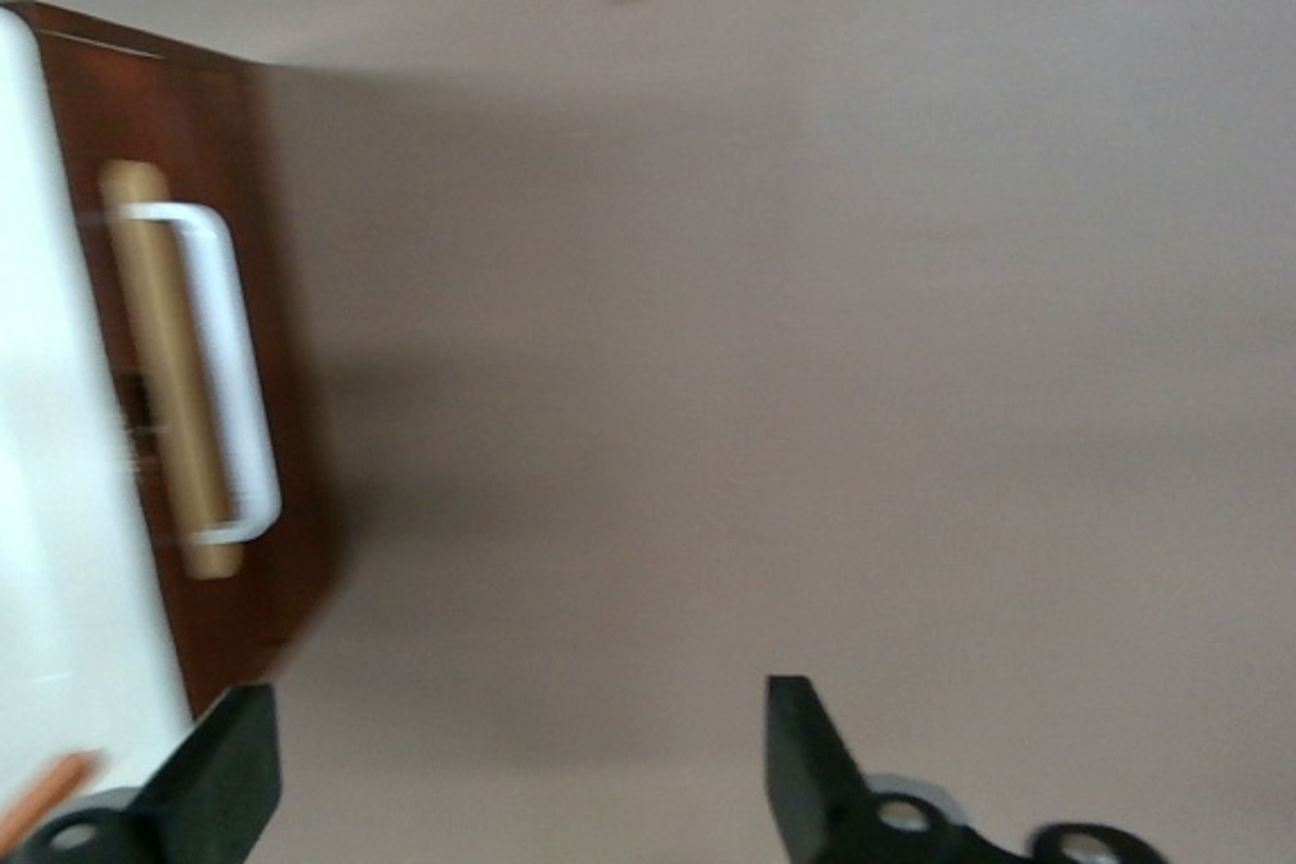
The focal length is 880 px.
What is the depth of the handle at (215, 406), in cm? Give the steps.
Actual span: about 17.3 cm
Opposite edges: (169, 201), (245, 540)
Span in the image = sqrt((245 - 169)^2 + (540 - 201)^2) = 347 px
Depth = focal length * actual span / span in the image = 880 * 17.3 / 347 = 43.9 cm
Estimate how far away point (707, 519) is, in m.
0.580
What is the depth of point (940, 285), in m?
0.529
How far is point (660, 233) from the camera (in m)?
0.537
